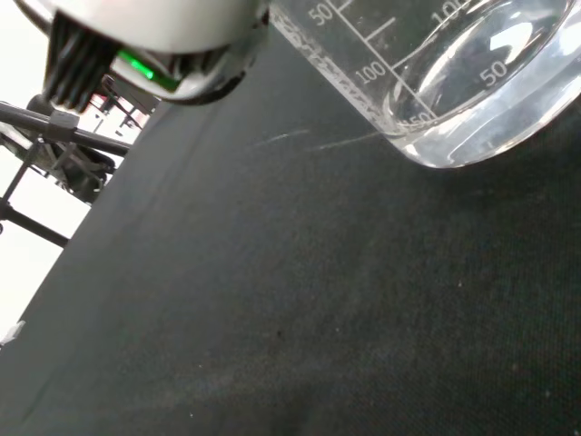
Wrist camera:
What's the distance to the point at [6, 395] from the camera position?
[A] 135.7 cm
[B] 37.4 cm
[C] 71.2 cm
B
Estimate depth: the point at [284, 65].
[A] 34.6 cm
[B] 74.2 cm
A
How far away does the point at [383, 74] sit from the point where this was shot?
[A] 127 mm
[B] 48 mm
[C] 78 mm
A
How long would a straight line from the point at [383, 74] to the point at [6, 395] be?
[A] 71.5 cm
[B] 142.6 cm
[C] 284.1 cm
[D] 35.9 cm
D
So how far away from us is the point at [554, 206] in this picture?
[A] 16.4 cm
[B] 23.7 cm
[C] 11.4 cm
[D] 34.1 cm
C
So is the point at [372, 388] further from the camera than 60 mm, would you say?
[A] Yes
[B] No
A
